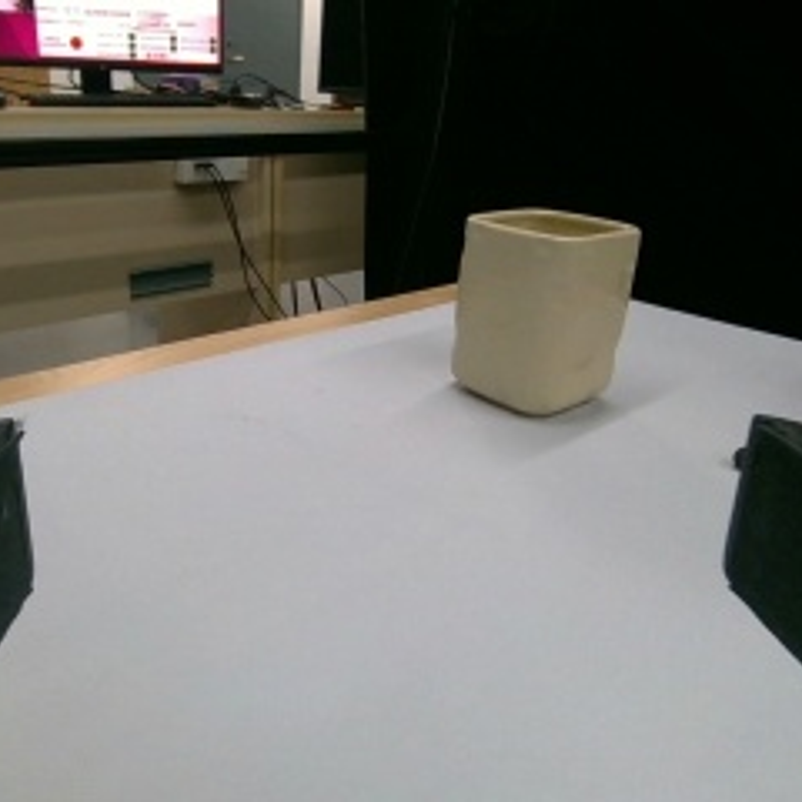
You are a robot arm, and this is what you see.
Let me know whether the cup exceeds 5 cm in width. Answer yes or no.
Yes.
Depth of the cup from the viewer? I need it in centimeters.
Approximately 39.1 cm.
